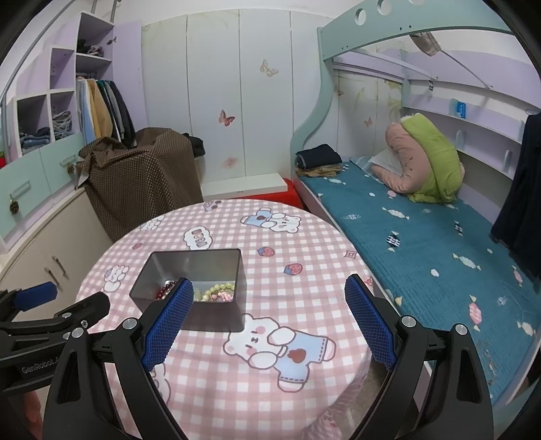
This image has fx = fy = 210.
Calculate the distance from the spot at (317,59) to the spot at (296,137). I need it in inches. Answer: 28.2in
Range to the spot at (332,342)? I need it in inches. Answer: 8.8in
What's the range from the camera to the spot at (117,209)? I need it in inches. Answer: 35.0in
